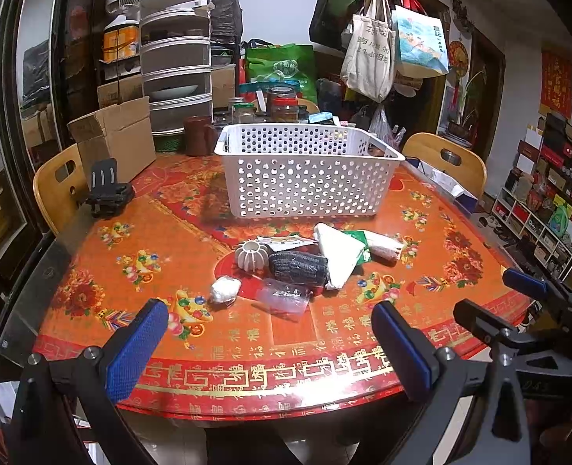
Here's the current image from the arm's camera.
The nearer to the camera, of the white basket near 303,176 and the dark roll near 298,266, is the dark roll.
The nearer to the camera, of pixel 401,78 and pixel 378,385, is pixel 378,385.
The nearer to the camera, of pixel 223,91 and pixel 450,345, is pixel 450,345.
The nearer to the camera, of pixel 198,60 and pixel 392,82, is pixel 198,60.
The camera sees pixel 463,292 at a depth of eleven inches.
